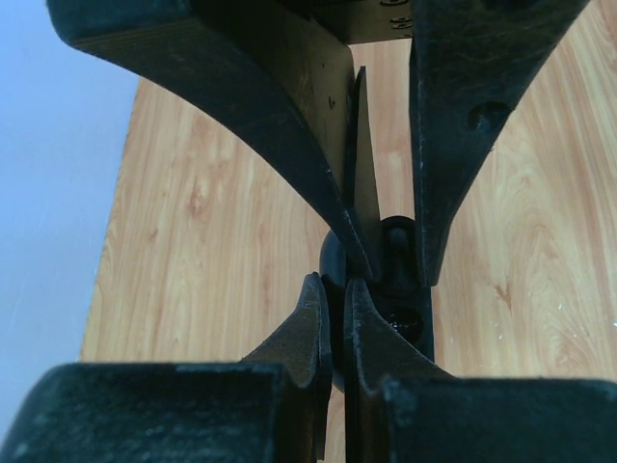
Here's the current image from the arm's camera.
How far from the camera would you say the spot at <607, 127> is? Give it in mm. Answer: 355 millimetres
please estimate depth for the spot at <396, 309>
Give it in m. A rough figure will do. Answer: 0.14 metres
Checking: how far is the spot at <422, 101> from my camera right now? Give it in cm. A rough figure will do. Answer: 7 centimetres
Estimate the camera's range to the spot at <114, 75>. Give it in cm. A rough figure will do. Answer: 65 centimetres
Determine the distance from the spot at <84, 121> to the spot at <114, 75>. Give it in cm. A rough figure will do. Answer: 10 centimetres
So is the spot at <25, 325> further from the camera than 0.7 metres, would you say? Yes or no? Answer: no
